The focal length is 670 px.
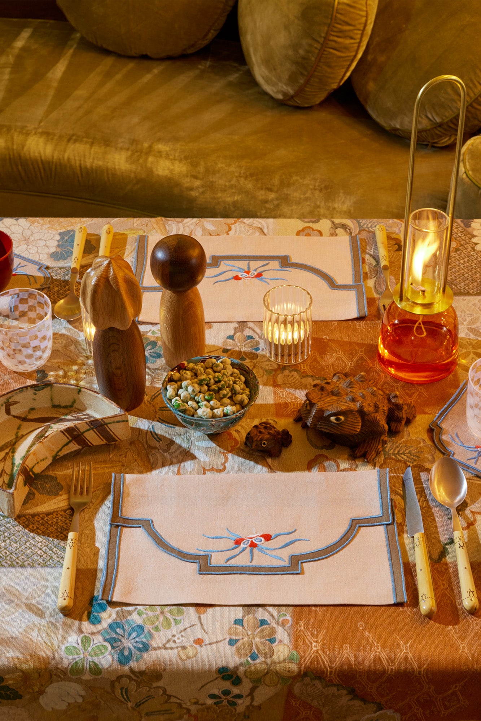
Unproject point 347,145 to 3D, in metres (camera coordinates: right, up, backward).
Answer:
(0.32, 0.64, -1.99)

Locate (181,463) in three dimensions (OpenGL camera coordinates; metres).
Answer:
(-0.08, -0.14, -0.88)

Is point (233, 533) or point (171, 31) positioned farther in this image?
point (171, 31)

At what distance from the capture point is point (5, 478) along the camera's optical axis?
2.75ft

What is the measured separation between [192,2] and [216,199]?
2.29 ft

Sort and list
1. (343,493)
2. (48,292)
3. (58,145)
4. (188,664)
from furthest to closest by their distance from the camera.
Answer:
(58,145)
(48,292)
(343,493)
(188,664)

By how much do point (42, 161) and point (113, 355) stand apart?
1.38 metres

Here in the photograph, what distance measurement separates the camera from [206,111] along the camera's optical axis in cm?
210

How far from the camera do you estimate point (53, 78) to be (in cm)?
222

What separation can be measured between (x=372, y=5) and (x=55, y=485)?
160 centimetres

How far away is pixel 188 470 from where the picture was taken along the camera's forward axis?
2.85 ft

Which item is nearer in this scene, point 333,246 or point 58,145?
point 333,246

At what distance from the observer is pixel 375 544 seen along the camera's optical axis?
78 cm

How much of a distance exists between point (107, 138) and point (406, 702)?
1756mm

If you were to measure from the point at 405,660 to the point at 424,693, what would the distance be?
0.19ft

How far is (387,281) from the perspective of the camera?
3.76 ft

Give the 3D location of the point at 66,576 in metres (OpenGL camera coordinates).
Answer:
(-0.19, -0.24, -0.74)

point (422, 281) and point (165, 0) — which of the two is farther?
point (165, 0)

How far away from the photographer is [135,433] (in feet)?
3.02

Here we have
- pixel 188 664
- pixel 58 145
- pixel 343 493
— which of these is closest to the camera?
pixel 188 664

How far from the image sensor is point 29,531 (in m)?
0.79

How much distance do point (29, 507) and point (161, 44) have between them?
1.86m

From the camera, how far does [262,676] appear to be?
27.1 inches
